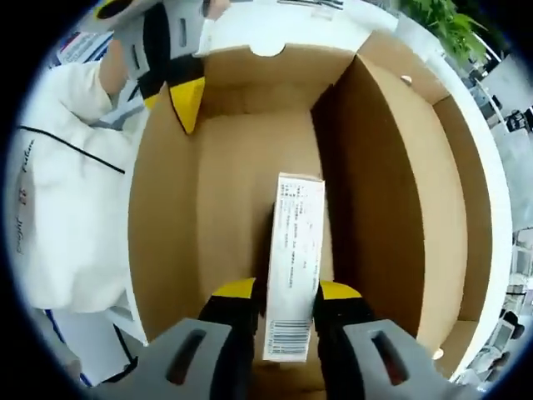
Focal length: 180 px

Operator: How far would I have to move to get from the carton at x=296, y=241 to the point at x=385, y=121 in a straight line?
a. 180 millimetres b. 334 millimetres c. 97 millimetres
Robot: c. 97 millimetres
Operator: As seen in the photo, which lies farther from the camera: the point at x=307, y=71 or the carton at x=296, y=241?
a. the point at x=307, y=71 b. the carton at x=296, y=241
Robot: a. the point at x=307, y=71
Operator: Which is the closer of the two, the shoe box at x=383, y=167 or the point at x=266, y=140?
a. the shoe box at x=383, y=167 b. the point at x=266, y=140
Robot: a. the shoe box at x=383, y=167
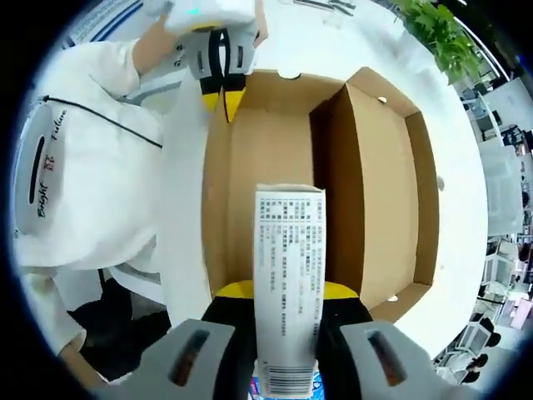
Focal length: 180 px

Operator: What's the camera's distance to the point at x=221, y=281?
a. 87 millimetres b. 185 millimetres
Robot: b. 185 millimetres
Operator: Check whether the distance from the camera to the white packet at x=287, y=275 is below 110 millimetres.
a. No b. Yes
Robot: b. Yes
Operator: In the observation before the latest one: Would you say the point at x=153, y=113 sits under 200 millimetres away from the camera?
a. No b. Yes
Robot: b. Yes
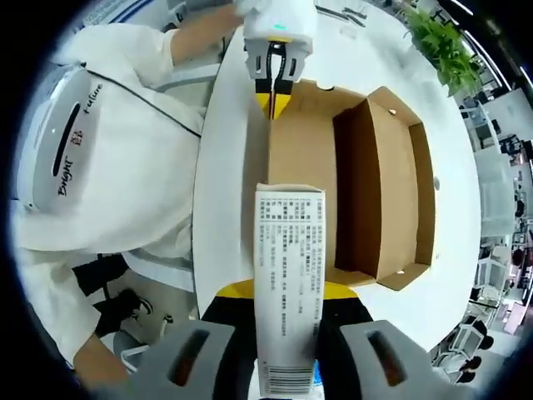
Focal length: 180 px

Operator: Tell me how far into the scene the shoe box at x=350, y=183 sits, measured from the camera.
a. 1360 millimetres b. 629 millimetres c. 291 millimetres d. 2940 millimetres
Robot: c. 291 millimetres
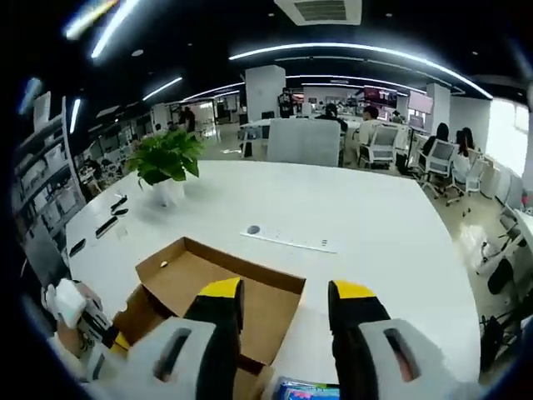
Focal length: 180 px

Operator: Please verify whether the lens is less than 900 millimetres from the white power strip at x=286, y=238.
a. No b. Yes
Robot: b. Yes
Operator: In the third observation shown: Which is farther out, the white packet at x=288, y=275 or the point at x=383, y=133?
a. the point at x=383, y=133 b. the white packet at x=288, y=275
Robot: a. the point at x=383, y=133
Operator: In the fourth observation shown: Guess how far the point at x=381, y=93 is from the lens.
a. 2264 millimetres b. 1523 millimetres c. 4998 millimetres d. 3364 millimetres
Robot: a. 2264 millimetres
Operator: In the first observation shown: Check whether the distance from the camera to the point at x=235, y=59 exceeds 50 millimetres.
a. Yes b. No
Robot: a. Yes
